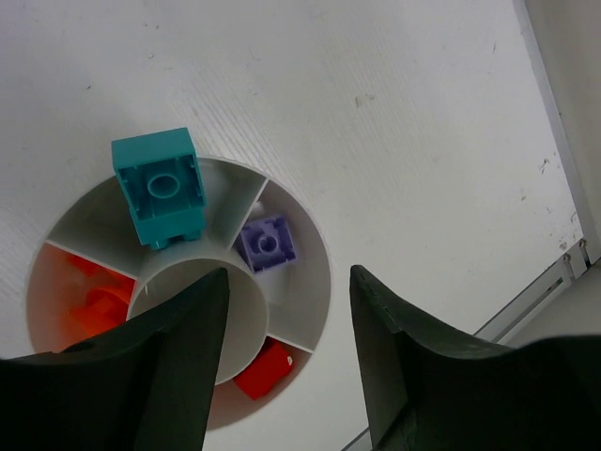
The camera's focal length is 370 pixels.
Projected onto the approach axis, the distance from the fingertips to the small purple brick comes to 43 millimetres.
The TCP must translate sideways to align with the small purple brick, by 16 millimetres left.
